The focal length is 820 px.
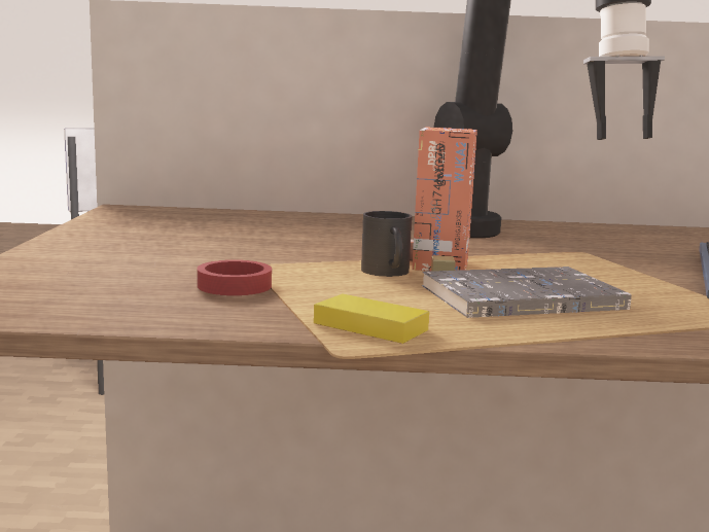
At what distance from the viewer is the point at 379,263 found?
3.747ft

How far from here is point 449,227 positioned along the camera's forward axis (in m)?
1.166

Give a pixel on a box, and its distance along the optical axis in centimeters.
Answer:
(371,318), 87.3 centimeters

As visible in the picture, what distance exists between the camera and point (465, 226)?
1.161 meters

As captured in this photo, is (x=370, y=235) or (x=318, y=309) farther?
(x=370, y=235)

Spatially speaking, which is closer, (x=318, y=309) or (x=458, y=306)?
(x=318, y=309)

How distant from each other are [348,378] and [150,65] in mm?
754

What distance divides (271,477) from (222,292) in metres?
0.899

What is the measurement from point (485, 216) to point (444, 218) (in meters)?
0.333

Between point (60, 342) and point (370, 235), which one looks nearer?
point (60, 342)

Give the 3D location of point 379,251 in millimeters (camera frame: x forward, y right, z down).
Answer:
(1138, 34, -20)

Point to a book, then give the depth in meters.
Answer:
(524, 291), 1.011 meters

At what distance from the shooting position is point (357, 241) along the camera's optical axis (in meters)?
1.394

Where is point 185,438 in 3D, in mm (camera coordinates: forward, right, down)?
(1786, -368, 377)

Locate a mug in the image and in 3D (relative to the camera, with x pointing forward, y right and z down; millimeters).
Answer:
(386, 243), at (1134, 44, -31)

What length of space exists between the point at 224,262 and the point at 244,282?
0.282 ft

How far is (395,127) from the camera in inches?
64.08

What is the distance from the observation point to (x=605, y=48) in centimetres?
113.5

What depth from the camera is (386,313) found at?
88.5 centimetres

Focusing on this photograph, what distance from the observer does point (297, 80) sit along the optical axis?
1.610 m
